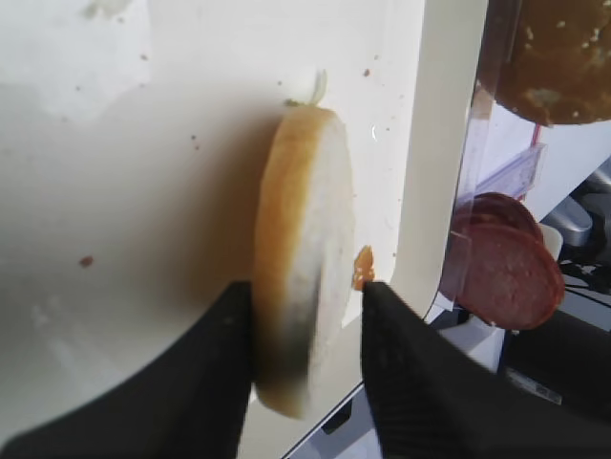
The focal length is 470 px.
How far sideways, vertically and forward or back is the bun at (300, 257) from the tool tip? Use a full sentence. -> Seen from the gripper's frame, the fingertips reach the bun at (300, 257) by moving 0.003 m to the left, 0.020 m up and 0.006 m back.
